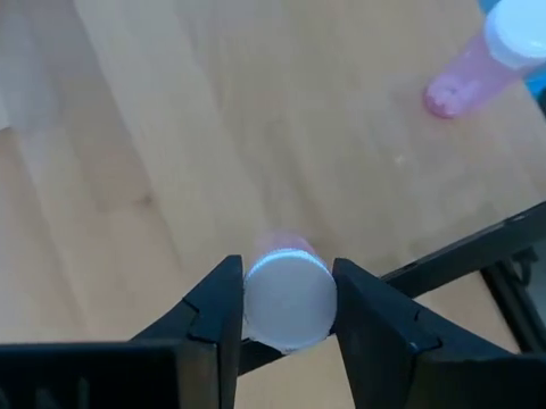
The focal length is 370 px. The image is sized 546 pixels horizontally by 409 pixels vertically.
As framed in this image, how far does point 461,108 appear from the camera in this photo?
0.179 meters

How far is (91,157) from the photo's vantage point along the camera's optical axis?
329mm

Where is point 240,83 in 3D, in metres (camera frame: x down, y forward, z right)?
(-0.063, 0.190, -0.017)

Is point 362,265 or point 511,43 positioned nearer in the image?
point 511,43

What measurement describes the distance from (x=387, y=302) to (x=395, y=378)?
0.015 m

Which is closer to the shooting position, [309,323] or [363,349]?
[363,349]

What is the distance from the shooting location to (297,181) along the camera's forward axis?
0.185 metres

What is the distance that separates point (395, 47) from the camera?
0.639 ft

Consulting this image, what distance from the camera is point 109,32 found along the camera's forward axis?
0.625 feet

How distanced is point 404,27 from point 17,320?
36.9 centimetres

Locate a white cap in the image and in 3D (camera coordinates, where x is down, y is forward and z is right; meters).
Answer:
[287, 298], at (0.026, 0.102, 0.004)

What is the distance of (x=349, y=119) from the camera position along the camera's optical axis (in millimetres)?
190

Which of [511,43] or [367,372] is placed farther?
[511,43]

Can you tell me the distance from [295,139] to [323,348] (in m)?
0.203

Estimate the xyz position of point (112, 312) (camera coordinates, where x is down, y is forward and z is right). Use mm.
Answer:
(94, 312, -140)

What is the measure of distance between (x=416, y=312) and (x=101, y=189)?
315mm

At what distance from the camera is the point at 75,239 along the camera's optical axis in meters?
0.319

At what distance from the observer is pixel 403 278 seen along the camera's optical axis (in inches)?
5.74
